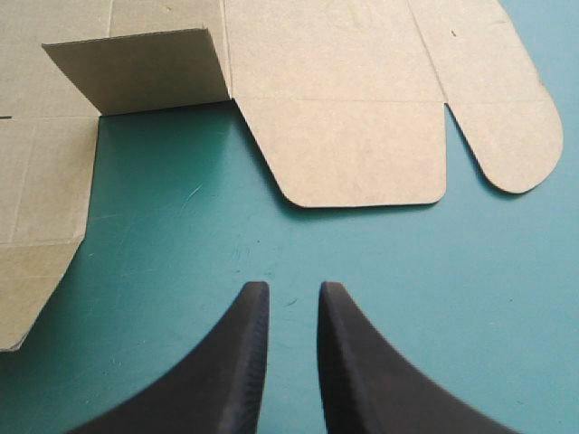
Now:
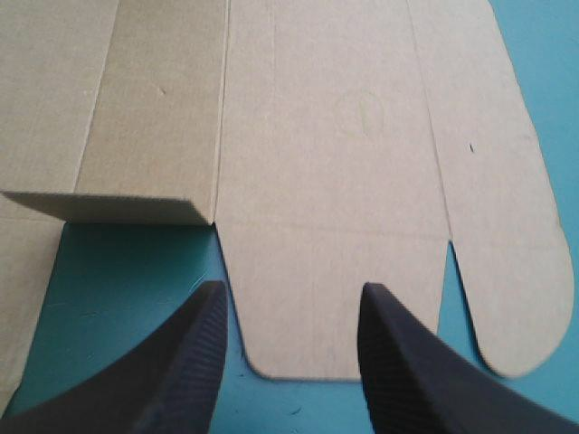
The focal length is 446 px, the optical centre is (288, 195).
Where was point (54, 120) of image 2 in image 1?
hidden
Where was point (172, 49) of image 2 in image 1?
out of view
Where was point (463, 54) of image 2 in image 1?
out of view
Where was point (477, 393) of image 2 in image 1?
on the gripper
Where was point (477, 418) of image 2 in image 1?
on the gripper
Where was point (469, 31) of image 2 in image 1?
out of view
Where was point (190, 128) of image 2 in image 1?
hidden
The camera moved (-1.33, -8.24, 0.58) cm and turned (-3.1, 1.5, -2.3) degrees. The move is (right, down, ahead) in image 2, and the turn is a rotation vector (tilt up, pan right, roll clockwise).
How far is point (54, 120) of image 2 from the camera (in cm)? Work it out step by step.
In image 1: hidden, so can't triangulate
Estimated depth ≈ 35.2 cm
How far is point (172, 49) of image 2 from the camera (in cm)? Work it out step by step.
In image 1: out of view, so can't triangulate
Estimated depth ≈ 39.9 cm
